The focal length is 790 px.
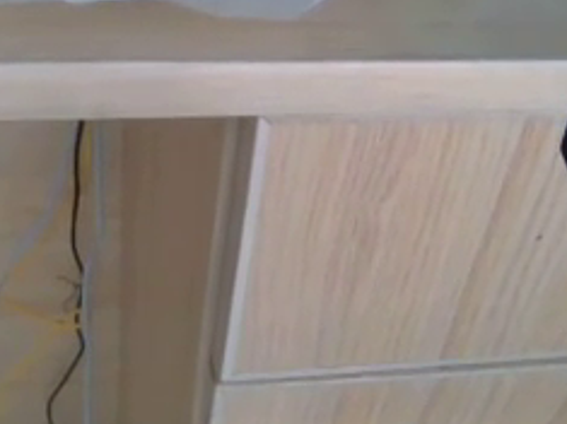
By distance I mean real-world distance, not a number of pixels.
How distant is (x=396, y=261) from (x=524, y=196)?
0.170ft

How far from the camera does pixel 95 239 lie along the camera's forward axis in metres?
0.842

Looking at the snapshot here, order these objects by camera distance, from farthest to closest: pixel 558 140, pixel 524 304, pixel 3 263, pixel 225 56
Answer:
pixel 3 263, pixel 524 304, pixel 558 140, pixel 225 56

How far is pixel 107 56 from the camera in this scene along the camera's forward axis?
0.734 feet

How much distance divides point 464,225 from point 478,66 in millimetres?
73

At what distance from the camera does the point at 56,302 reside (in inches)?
35.27

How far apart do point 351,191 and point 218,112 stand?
0.198 ft

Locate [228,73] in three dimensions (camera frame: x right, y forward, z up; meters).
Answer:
(-0.017, 0.228, 0.041)

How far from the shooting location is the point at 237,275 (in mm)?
292

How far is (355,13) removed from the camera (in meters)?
0.261

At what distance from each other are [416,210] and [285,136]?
0.209ft

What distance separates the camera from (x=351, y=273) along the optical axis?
30.4 cm

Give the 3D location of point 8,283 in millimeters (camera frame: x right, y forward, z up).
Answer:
(-311, 863, -81)

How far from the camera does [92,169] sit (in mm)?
777

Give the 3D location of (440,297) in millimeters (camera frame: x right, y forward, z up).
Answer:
(62, 326, -34)

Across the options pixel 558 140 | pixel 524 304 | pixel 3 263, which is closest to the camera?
pixel 558 140

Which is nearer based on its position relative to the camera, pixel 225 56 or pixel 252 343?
pixel 225 56

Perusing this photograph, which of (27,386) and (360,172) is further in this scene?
(27,386)

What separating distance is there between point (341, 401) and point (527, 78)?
0.180 m

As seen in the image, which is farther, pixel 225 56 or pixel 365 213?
pixel 365 213

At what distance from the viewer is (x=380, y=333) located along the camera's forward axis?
335 mm

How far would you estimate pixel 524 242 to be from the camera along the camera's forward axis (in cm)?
31.1

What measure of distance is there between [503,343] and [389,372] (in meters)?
0.051
